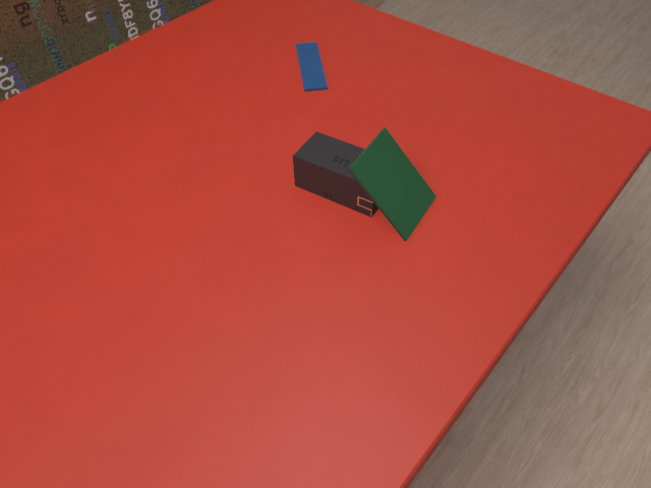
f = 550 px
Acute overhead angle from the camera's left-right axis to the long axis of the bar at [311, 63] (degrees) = 82
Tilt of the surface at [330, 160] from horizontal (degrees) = 0
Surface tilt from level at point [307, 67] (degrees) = 0
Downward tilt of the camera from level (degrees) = 49
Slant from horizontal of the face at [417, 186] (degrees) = 45
